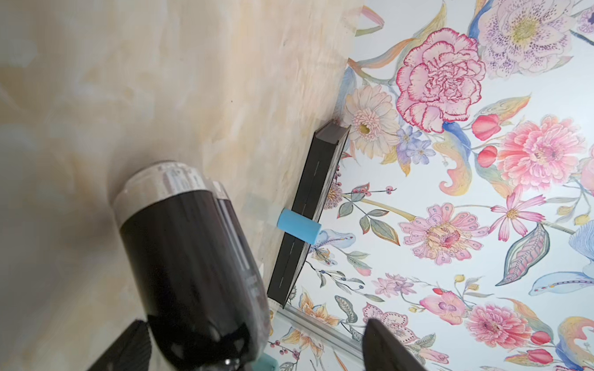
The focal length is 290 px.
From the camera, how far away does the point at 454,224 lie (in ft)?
2.13

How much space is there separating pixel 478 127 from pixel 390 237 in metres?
0.29

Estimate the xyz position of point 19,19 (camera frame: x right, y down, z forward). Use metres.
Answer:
(-0.058, -0.033, 0.053)

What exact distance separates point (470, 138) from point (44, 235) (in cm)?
60.9

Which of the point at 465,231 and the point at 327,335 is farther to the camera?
the point at 327,335

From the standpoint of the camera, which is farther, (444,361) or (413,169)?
(444,361)

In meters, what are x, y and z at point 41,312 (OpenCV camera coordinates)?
(-0.081, 0.038, 0.085)

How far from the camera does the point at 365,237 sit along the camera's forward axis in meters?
0.75

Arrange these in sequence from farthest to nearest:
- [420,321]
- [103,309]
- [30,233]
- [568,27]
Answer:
[420,321]
[568,27]
[103,309]
[30,233]

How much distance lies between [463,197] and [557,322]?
326 millimetres

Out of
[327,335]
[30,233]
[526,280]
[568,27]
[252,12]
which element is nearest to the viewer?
[30,233]

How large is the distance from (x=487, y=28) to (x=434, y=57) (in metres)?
0.07

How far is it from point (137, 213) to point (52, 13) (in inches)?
2.22

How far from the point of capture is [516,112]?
512 mm

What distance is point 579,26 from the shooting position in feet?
1.44

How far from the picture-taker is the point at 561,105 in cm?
49.0

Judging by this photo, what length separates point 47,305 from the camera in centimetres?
8.6

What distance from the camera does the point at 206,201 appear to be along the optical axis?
0.332 ft

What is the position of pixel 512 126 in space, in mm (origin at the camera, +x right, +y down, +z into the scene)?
(341, -90, 525)

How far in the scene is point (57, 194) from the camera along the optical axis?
2.99 inches

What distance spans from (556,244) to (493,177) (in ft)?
0.54

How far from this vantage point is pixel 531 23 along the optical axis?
0.45 metres

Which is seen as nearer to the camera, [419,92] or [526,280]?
[419,92]
